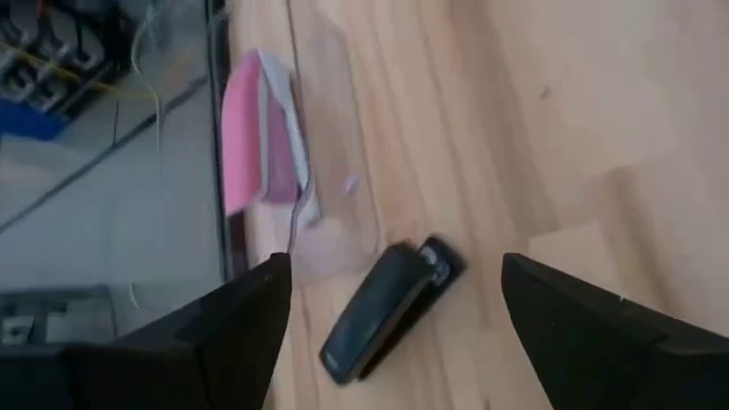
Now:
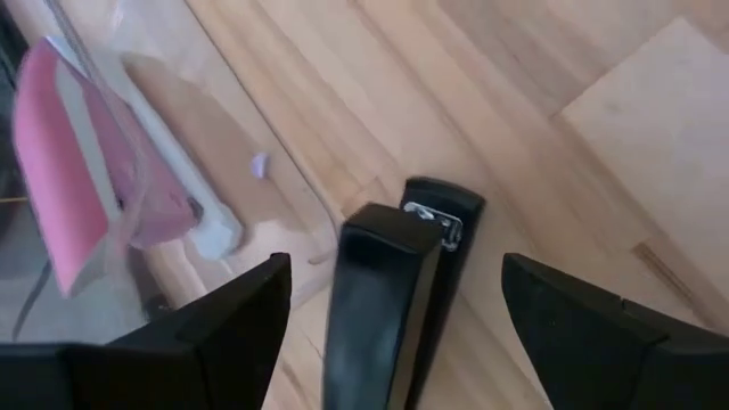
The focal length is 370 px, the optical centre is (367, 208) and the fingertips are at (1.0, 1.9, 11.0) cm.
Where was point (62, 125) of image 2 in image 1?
[254, 119]
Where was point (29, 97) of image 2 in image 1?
[240, 93]
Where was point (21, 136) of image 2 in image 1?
[229, 113]
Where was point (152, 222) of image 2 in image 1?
[274, 192]
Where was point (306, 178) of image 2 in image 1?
[373, 204]
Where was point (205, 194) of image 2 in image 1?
[308, 186]
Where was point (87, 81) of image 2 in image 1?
[271, 92]
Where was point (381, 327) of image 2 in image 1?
[372, 317]
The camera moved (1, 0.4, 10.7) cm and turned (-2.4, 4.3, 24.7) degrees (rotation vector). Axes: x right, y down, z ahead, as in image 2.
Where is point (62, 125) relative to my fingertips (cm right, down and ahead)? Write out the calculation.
In image 1: (254, 119)
Lens distortion: small
Corrected for the turn = (254, 119) rotated by (2.4, -4.3, -24.7) degrees = (191, 164)
Parallax in x = 191 − 62 = 129 px
Pixels from centre = 191 − 367 = -176 px
Depth = (focal length × move right − pixels from centre × move ahead) / parallax = (370 × 1 − (-176) × 10.7) / 129 = (370 − (-1883.2)) / 129 = 2253.2 / 129 = 17.5 cm
Right of the camera ≈ -14.7 cm
Down from the camera ≈ -3.9 cm
Offset = (right, down, depth) − fingertips = (-14.7, -3.9, 17.5) − (1.0, 1.9, 11.0) = (-15.7, -5.8, 6.5) cm
Would the fingertips close on that exact spot? no
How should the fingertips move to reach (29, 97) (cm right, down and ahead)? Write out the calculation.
In image 1: (240, 93)
Lens distortion: small
Corrected for the turn = (240, 93) rotated by (2.4, -4.3, -24.7) degrees = (165, 145)
Parallax in x = 165 − 29 = 136 px
Pixels from centre = 165 − 367 = -202 px
Depth = (focal length × move right − pixels from centre × move ahead) / parallax = (370 × 1 − (-202) × 10.7) / 136 = (370 − (-2161.4)) / 136 = 2531.4 / 136 = 18.6 cm
Right of the camera ≈ -17.2 cm
Down from the camera ≈ -5.7 cm
Offset = (right, down, depth) − fingertips = (-17.2, -5.7, 18.6) − (1.0, 1.9, 11.0) = (-18.2, -7.6, 7.6) cm
Would the fingertips close on that exact spot? no
